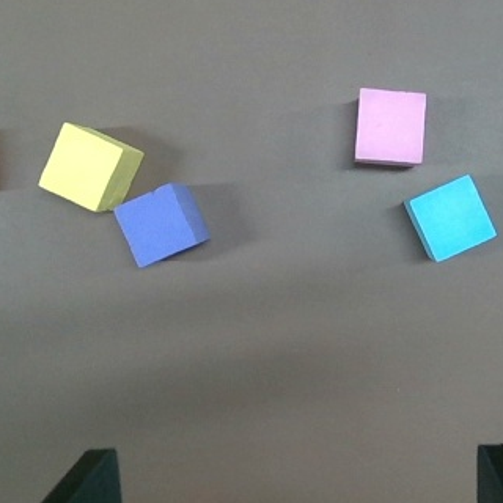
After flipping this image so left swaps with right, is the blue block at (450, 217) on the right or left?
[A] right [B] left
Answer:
[B] left
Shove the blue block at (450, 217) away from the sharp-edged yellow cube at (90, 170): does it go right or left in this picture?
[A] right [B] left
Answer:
[A] right
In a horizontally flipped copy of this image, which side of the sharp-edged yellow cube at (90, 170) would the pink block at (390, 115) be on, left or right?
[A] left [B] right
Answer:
[A] left
